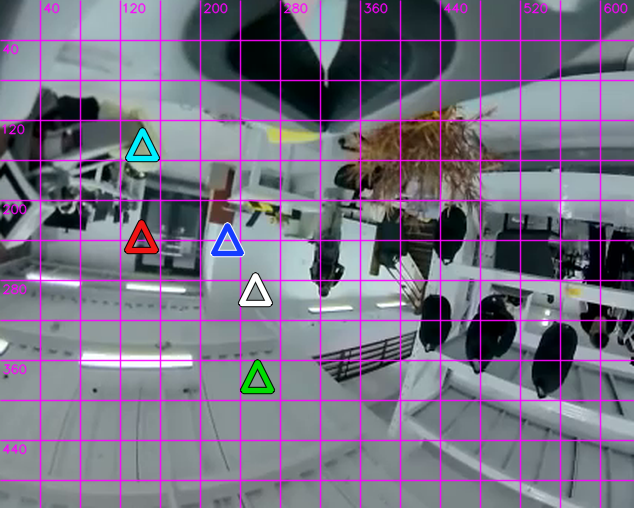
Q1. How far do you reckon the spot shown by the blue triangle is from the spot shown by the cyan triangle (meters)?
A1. 4.12

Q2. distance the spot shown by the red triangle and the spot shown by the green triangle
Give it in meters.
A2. 4.73

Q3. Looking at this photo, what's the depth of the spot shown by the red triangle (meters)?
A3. 4.92

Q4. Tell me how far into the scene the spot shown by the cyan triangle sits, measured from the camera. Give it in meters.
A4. 0.19

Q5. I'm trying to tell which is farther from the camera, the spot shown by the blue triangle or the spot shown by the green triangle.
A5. spot shown by the blue triangle

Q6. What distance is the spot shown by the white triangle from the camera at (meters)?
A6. 4.41

